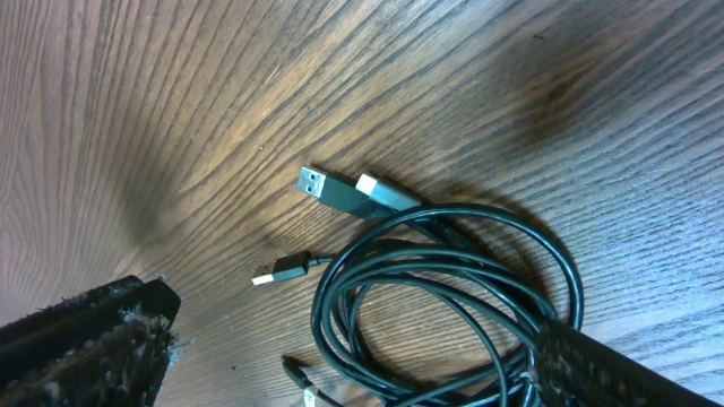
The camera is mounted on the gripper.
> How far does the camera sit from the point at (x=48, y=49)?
8.7 inches
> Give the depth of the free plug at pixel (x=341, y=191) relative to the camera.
6.4 inches
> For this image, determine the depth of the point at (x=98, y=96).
8.7 inches
